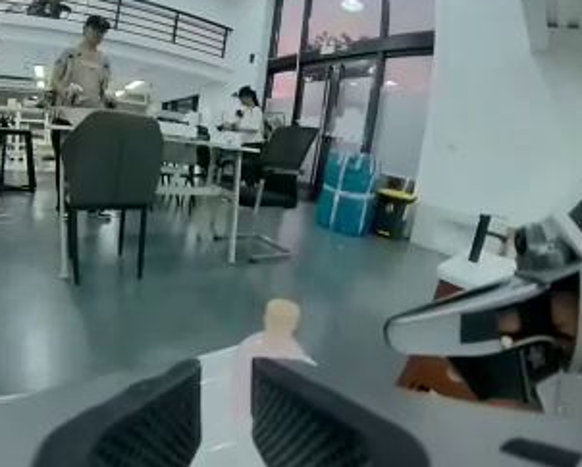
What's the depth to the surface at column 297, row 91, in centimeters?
489.1 cm
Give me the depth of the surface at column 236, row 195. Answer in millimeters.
1706 mm
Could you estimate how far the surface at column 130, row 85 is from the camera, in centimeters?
542.9 cm
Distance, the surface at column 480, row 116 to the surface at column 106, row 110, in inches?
138.4 in
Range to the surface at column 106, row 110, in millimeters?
847 mm
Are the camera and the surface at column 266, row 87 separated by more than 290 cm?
yes
